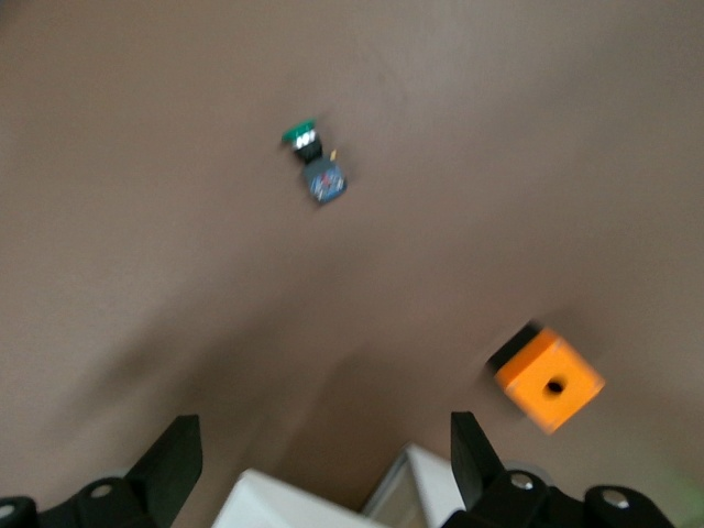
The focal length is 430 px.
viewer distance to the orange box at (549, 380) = 17.7 inches.
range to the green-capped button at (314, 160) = 16.9 inches.
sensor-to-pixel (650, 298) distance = 19.5 inches.
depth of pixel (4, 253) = 18.0 inches.
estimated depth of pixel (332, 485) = 21.0 inches.
